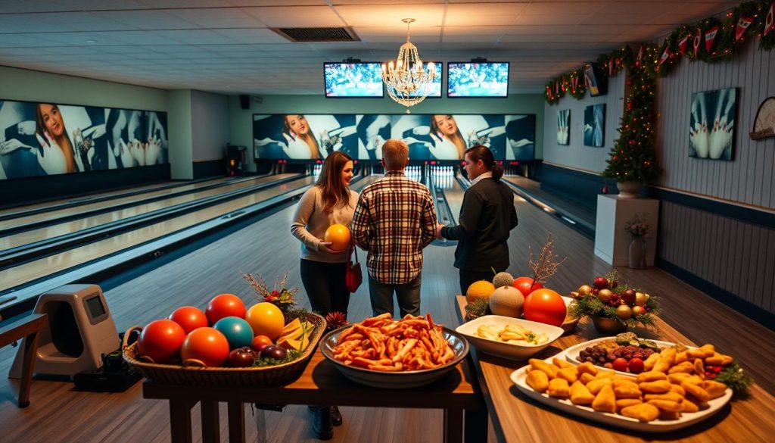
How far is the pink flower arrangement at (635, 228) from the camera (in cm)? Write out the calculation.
Opposite edges: (624, 227), (650, 227)
Physical size ≈ 25.7 cm
Apparent size = 650 - 624 = 26 px
Focal length ≈ 640 px
Depth = focal length × physical size / apparent size = 640 × 25.7 / 26 = 632.6 cm
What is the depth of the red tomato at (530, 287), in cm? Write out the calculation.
Opposite edges: (513, 282), (543, 286)
Physical size ≈ 10.4 cm
Apparent size = √((543 - 513)² + (286 - 282)²) = 30 px
Depth = focal length × physical size / apparent size = 640 × 10.4 / 30 = 221.9 cm
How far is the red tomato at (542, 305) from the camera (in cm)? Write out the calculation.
Opposite edges: (522, 307), (566, 307)
Physical size ≈ 13.4 cm
Apparent size = 566 - 522 = 44 px
Depth = focal length × physical size / apparent size = 640 × 13.4 / 44 = 194.9 cm
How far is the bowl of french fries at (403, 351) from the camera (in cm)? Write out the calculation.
Opposite edges: (319, 349), (469, 349)
Physical size ≈ 38.1 cm
Apparent size = 469 - 319 = 150 px
Depth = focal length × physical size / apparent size = 640 × 38.1 / 150 = 162.6 cm
